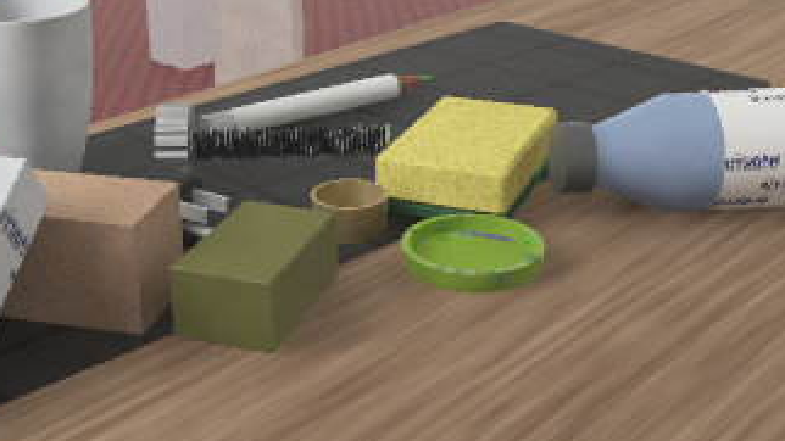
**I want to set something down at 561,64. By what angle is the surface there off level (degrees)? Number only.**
0

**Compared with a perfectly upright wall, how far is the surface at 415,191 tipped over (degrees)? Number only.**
3

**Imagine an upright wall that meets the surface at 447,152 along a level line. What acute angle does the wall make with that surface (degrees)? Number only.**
89

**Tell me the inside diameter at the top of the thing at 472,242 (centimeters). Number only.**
5

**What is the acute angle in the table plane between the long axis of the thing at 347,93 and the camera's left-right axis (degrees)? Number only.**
36

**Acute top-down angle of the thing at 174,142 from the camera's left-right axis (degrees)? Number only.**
3

